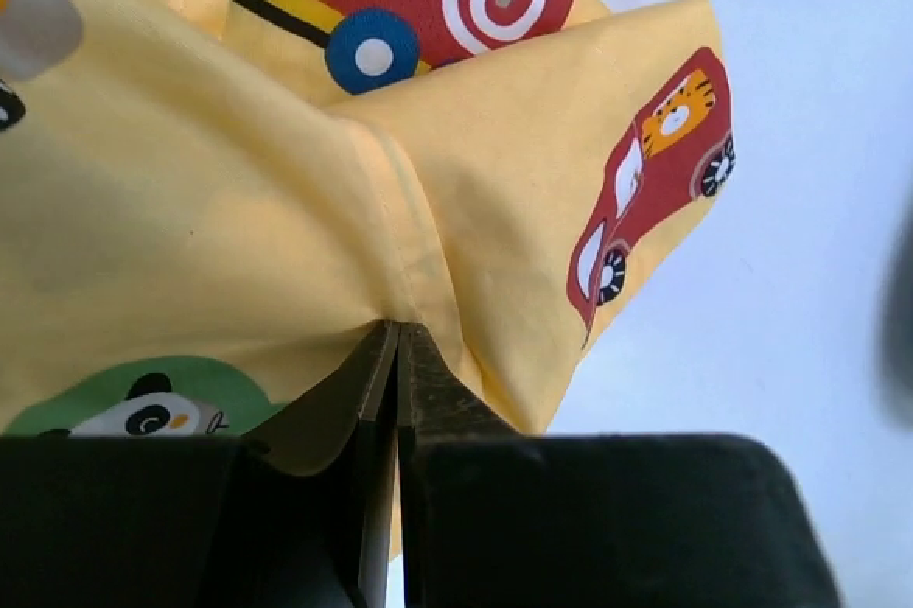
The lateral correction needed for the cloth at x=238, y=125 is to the left.
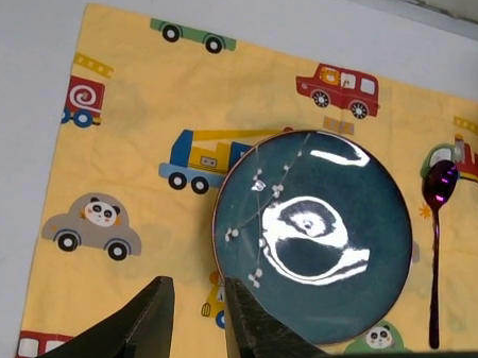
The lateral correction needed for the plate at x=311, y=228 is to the right.
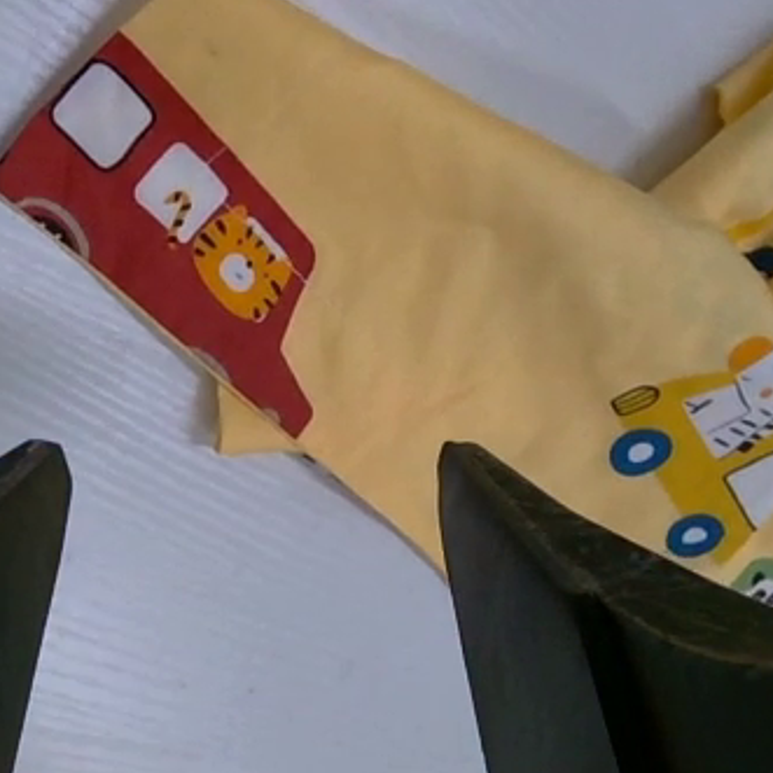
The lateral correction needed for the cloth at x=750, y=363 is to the right.
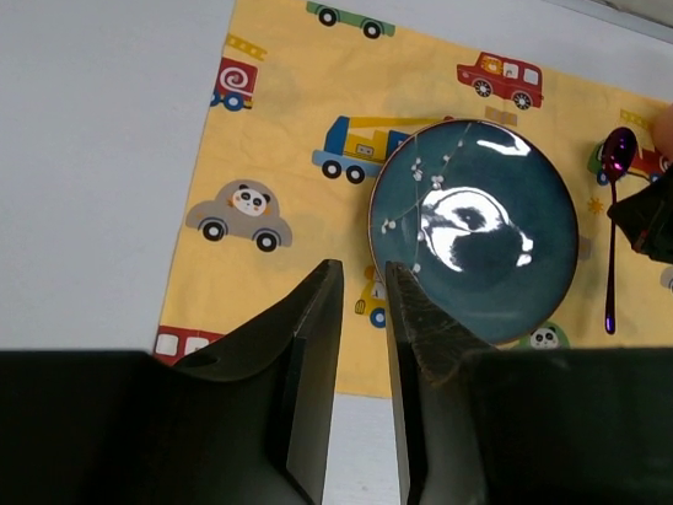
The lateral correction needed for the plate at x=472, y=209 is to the right.
